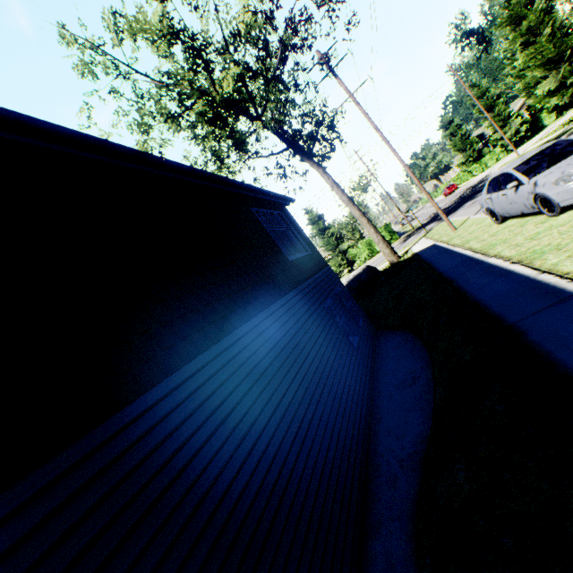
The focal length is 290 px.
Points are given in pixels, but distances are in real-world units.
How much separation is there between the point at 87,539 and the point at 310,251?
10247 mm

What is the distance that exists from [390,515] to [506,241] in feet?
24.5

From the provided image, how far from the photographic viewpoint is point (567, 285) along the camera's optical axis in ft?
14.1

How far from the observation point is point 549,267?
5.10 m

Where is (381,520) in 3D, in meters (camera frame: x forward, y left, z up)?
(4.17, -1.39, -3.41)

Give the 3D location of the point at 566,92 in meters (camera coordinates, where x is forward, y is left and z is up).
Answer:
(23.72, -23.16, 16.05)

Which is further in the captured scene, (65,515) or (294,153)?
(294,153)

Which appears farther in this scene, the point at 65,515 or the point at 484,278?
the point at 484,278

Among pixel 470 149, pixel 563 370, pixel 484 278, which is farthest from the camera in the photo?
pixel 470 149

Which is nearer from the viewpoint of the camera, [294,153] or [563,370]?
[563,370]

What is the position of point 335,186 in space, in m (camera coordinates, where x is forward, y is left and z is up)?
(19.62, -3.34, 6.84)

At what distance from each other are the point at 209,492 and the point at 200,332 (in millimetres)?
1892

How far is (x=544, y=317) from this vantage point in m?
3.97

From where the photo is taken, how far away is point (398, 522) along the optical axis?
13.0 ft

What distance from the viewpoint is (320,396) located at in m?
5.52

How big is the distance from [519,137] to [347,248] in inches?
1189

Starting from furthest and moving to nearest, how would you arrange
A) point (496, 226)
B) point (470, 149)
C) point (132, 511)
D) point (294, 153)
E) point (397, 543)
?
point (470, 149) → point (294, 153) → point (496, 226) → point (397, 543) → point (132, 511)

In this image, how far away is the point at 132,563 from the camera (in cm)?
210

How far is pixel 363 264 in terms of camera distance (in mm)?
37125

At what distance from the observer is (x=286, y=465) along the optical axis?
3.81m

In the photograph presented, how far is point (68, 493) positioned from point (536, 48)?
37.7 metres

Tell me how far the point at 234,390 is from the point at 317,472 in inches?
70.2

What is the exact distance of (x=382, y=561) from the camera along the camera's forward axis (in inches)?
144
